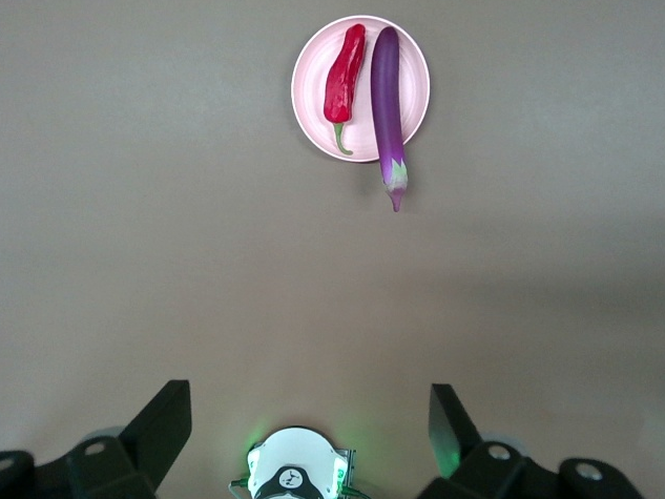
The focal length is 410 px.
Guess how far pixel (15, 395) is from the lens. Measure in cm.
It's about 76.3 cm away.

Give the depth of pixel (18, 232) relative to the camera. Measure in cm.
Somewhere near 68.4 cm.

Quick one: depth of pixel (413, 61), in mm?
Estimated at 580 mm.

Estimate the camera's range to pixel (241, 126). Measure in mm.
It's about 628 mm away.

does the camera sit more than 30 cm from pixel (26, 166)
Yes.

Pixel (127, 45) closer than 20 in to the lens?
No.

